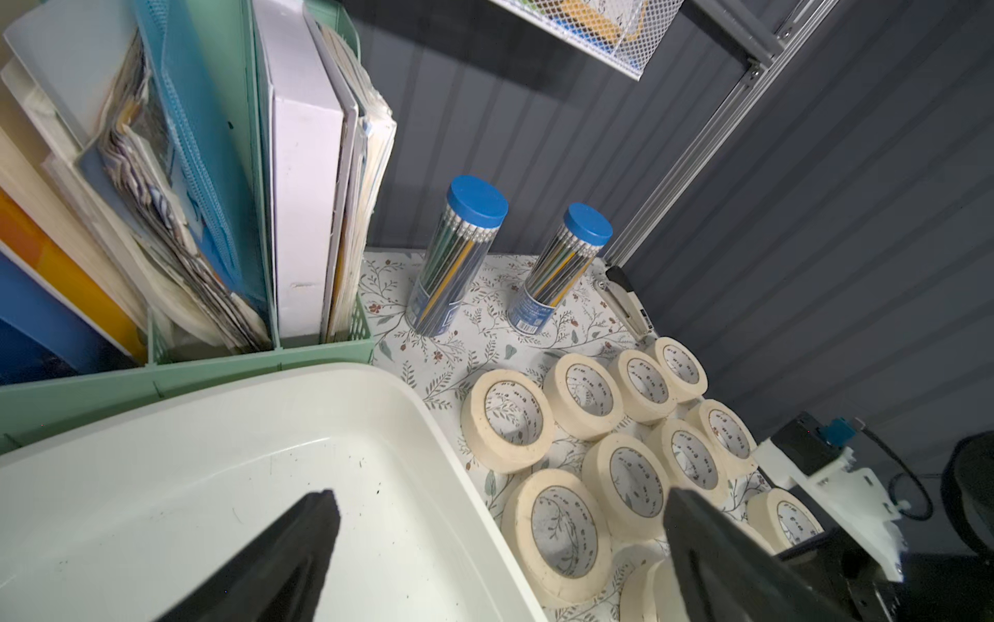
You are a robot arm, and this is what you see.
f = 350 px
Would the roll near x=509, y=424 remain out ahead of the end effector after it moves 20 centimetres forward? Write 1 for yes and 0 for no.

1

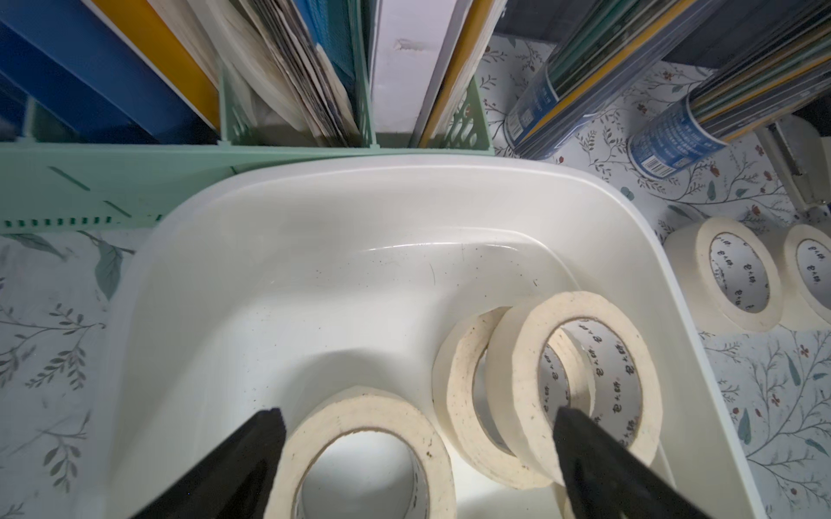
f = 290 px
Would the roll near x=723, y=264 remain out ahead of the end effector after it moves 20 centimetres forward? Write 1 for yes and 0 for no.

1

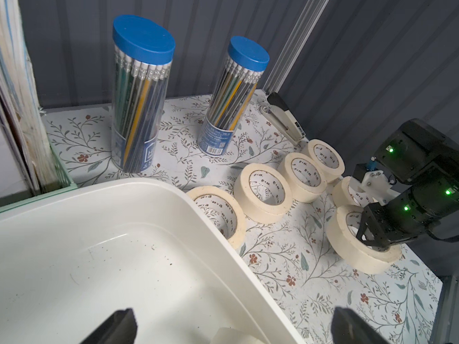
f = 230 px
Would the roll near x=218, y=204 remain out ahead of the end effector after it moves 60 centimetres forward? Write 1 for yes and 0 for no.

0

